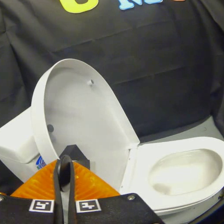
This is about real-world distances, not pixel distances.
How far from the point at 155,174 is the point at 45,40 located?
3.552 ft

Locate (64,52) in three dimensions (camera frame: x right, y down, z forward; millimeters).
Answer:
(-313, -487, 892)

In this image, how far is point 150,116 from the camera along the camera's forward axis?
3.858ft

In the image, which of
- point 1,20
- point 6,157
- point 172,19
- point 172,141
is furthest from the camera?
point 172,19

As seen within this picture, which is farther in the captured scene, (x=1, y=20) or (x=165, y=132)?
(x=165, y=132)

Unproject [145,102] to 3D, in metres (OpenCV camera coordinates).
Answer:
(0.265, -0.083, 1.117)

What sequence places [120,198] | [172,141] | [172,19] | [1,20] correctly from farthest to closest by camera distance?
[172,19] > [1,20] > [172,141] > [120,198]

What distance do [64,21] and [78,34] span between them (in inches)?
6.49

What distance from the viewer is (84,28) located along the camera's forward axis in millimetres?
852

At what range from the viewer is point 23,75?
839 mm

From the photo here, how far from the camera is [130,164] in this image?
1.477 ft

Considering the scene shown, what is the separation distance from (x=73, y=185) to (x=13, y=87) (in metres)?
0.941

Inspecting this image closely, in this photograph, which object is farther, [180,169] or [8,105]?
[8,105]

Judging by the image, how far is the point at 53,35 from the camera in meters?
0.828

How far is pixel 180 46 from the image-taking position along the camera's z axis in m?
0.940

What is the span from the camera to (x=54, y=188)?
0.086m

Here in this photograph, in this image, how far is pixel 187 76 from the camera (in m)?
1.043

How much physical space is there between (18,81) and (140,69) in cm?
88.3

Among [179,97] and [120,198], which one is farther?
[179,97]

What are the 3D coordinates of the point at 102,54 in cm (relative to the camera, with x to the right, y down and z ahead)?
(-4.9, -46.2, 94.2)

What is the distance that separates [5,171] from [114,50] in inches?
46.89

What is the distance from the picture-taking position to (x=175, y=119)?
120.8 cm

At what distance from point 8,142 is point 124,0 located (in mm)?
1235
